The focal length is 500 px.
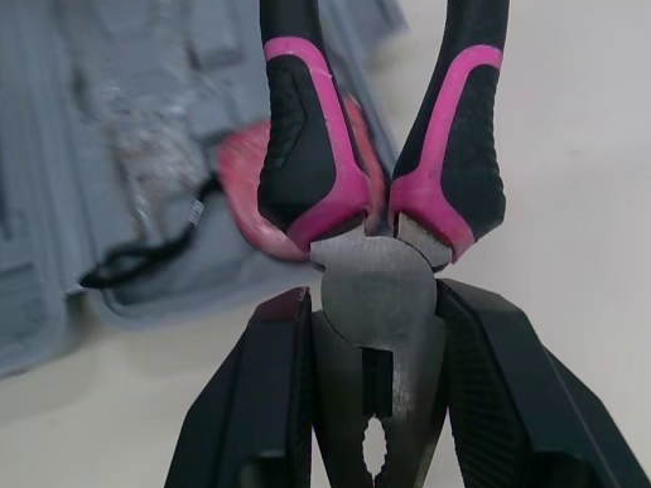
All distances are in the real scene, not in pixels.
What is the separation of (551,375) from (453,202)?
0.110ft

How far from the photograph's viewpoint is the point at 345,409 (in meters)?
0.083

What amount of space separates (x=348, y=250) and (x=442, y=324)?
2.0cm

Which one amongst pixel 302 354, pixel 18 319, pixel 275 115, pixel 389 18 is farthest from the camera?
pixel 389 18

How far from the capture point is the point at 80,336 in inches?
7.59

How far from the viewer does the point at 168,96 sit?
0.729 feet

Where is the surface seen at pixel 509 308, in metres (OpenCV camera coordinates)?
(0.028, 0.010, 0.074)

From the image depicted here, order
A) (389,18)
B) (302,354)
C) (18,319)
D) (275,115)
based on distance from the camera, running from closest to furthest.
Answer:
(302,354) < (275,115) < (18,319) < (389,18)

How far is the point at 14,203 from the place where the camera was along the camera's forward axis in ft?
0.667

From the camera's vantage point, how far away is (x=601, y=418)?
61 mm

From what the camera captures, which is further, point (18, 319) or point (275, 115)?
point (18, 319)

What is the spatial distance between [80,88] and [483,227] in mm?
202

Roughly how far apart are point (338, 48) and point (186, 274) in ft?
0.386

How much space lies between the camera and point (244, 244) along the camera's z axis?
7.91 inches

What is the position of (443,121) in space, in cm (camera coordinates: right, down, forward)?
(2.1, -2.1, 8.7)

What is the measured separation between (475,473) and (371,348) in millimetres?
24

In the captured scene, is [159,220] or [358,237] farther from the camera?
[159,220]

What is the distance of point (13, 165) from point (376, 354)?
19.6 cm

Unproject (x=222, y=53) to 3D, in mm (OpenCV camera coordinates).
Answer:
(-48, -88, 229)

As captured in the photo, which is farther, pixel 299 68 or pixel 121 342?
pixel 121 342

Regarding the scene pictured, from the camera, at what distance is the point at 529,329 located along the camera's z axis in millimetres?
69

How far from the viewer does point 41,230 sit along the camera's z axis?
19.9 centimetres

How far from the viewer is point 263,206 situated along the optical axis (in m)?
0.091
